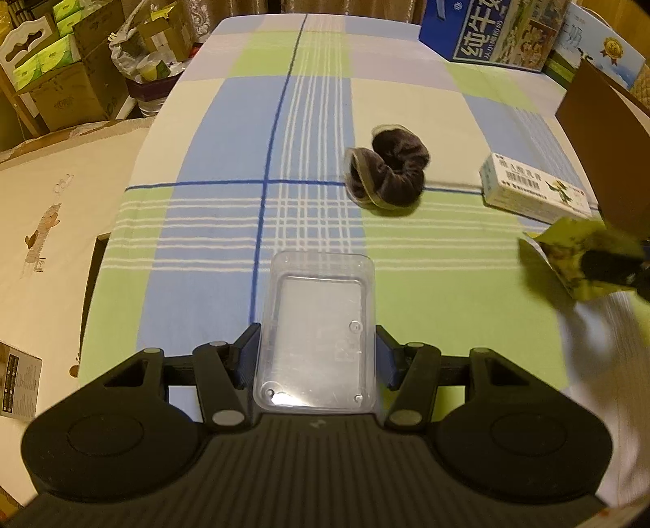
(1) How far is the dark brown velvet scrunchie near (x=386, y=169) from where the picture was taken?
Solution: That's 7.8 inches.
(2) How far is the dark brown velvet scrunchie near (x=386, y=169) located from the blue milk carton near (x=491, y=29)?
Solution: 15.4 inches or so.
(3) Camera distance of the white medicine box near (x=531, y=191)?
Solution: I'd estimate 8.1 inches.
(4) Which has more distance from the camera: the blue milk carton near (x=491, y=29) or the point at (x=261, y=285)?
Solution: The blue milk carton near (x=491, y=29) is further.
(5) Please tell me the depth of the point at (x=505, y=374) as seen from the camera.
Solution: It's roughly 2.9 inches from the lens.
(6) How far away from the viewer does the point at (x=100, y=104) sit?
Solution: Maybe 27.0 inches.
